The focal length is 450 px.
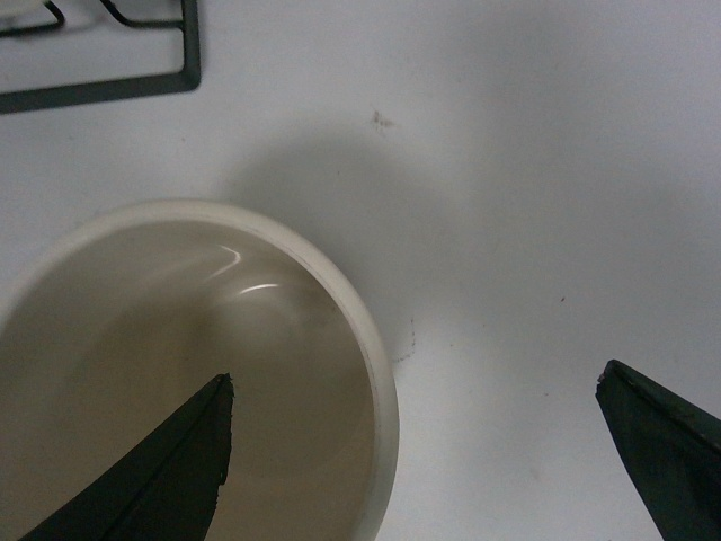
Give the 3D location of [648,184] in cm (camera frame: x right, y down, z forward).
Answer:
(11.3, -3.6, 17.5)

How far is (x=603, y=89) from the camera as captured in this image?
0.181m

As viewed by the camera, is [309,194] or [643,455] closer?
[643,455]

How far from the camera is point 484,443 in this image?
0.549 feet

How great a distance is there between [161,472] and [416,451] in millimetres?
116

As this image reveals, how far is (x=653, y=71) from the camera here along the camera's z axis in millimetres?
180

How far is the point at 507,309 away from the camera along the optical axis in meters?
0.172

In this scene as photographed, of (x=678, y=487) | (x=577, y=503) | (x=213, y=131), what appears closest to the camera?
(x=678, y=487)

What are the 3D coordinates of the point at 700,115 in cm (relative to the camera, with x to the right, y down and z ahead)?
(13.5, -6.4, 17.7)

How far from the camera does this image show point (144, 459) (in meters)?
0.073

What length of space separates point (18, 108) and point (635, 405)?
252 millimetres

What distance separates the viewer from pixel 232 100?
0.625 feet

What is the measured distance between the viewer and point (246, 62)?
0.631 ft

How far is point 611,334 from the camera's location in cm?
16.9

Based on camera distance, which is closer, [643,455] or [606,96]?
[643,455]

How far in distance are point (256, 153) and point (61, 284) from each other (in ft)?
0.330

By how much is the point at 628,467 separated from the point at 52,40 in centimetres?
25.5
